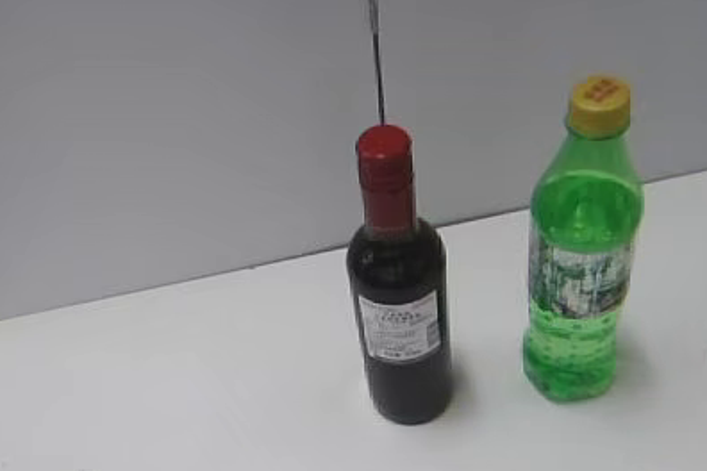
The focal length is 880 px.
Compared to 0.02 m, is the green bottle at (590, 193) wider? Yes.
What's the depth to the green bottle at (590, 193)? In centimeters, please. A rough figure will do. 47 cm.
